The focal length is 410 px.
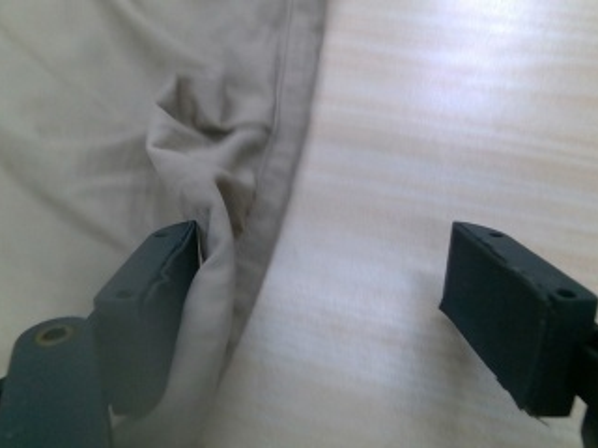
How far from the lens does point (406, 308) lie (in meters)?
0.115

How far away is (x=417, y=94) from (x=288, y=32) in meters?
0.058

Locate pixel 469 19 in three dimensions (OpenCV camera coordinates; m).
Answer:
(0.073, -0.087, 0.175)

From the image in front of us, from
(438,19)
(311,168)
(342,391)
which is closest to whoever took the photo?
(342,391)

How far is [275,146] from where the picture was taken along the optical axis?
0.133 meters

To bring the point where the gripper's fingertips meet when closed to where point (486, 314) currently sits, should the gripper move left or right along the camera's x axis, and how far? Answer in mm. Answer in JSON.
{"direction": "right", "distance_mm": 32}

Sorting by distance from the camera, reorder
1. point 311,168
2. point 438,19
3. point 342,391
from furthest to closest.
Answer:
point 438,19 → point 311,168 → point 342,391

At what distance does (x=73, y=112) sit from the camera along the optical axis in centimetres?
16.0

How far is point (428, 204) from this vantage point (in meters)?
0.131

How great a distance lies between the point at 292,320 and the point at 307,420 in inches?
1.02

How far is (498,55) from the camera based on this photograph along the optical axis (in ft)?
0.539

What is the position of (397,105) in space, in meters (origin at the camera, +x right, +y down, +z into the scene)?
(0.036, -0.044, 0.152)

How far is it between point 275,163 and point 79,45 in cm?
11.6

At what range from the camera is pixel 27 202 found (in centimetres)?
14.1

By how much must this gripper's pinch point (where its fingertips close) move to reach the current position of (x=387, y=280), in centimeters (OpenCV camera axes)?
(2.0, 0.8, 0.6)

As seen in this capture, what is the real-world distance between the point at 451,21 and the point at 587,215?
0.099 m

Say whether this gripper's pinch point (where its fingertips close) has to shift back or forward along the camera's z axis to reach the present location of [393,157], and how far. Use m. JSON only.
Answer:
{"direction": "forward", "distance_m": 0.028}

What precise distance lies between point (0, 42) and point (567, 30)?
0.802 ft

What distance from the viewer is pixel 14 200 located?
142 mm

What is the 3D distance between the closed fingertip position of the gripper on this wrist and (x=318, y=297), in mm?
14

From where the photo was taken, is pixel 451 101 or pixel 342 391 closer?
pixel 342 391

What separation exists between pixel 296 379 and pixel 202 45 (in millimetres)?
138

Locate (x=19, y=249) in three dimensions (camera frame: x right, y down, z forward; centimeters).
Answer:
(-9.3, 0.8, 13.1)

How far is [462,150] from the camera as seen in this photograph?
14.1cm

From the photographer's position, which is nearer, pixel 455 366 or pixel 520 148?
pixel 455 366

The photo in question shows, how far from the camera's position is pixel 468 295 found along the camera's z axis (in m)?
0.088

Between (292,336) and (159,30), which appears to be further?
(159,30)
